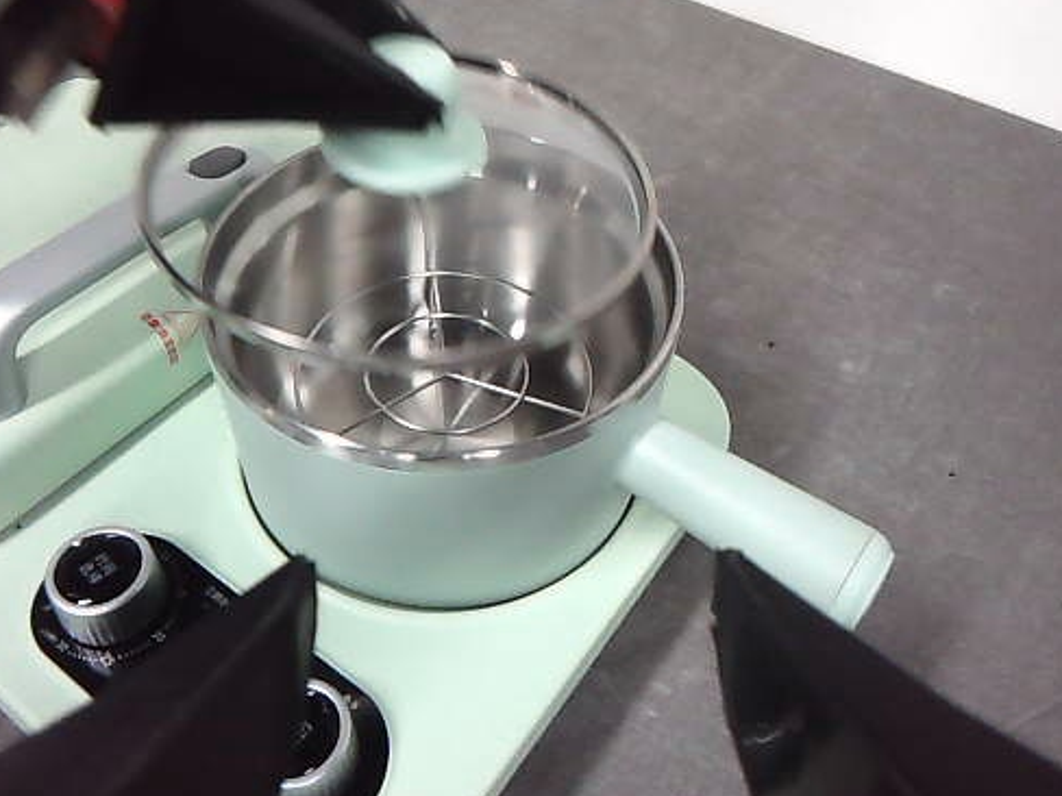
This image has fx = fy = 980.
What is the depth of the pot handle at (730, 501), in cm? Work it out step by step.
Real size: about 8.0 cm
Edges: (634, 445), (878, 588)
Apparent size = sqrt((878 - 634)^2 + (588 - 445)^2) = 283 px
Distance = focal length * real size / apparent size = 980 * 8.0 / 283 = 27.7 cm
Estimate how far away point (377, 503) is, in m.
0.285
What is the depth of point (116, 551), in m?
0.316
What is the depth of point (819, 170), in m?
0.603
